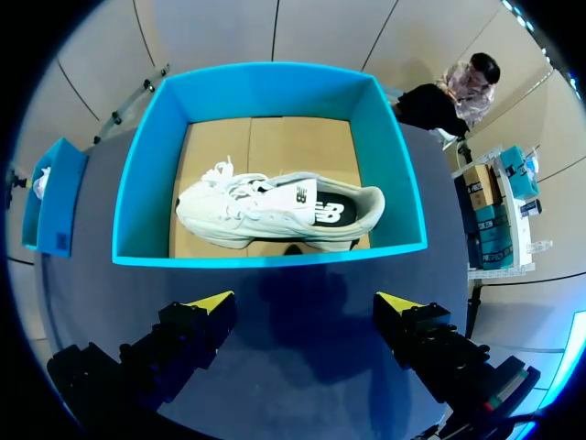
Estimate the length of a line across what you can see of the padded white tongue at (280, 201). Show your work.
Real size ≈ 6.6 cm
Endpoints: (256, 201), (315, 201)
Apparent size = 315 - 256 = 59 px
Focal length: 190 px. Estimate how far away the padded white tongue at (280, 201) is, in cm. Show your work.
Depth = focal length × real size / apparent size = 190 × 6.6 / 59 = 21.3 cm
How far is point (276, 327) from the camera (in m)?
0.280
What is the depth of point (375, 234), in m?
0.313
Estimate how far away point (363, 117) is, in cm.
31.0
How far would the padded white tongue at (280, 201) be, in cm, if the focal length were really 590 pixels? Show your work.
Depth = focal length × real size / apparent size = 590 × 6.6 / 59 = 66.0 cm
